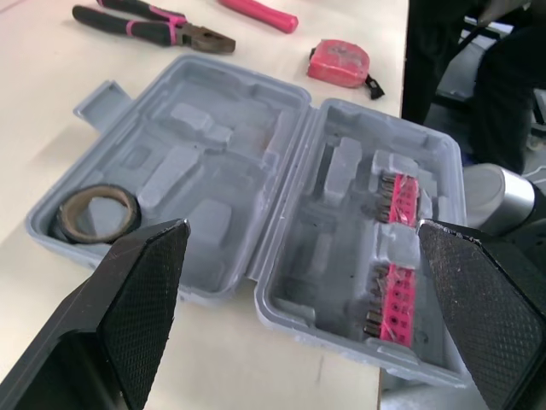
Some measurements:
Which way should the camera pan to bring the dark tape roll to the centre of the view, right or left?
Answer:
left
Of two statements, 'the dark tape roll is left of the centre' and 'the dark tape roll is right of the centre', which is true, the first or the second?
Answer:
the first
